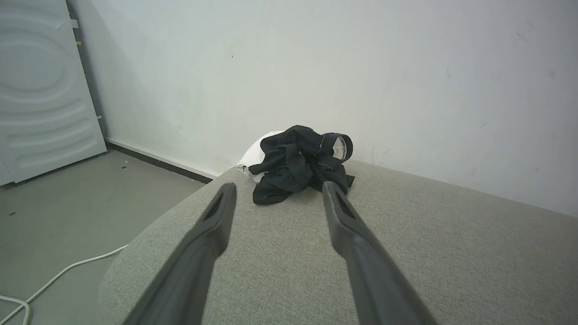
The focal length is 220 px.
* **further back: the surface at x=207, y=257 or the white panelled door:** The white panelled door
* **the surface at x=221, y=168 distance from viewpoint:** 1.011 metres
